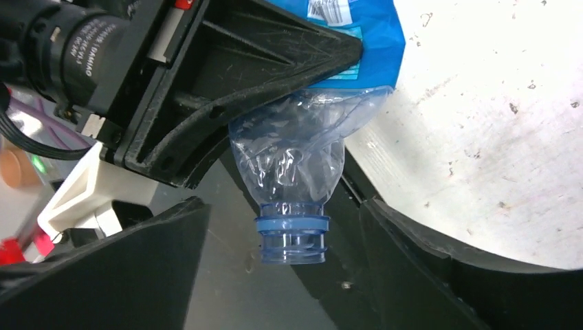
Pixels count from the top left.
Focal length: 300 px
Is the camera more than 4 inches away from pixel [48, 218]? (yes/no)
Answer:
Yes.
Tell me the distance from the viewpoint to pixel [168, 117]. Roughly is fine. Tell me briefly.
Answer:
Pixel [168, 117] sits about 5 inches away.
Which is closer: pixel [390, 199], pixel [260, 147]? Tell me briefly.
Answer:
It looks like pixel [260, 147] is nearer.
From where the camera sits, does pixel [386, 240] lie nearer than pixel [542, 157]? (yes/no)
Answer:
Yes.
